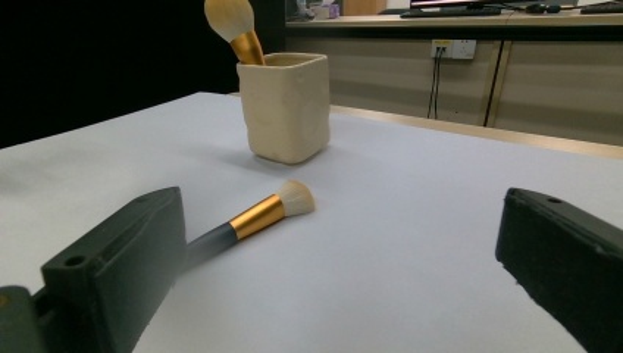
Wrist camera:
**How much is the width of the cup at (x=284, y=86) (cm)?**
The cup at (x=284, y=86): about 9.5 centimetres.

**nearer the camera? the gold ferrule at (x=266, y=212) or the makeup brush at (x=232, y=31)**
The gold ferrule, I think.

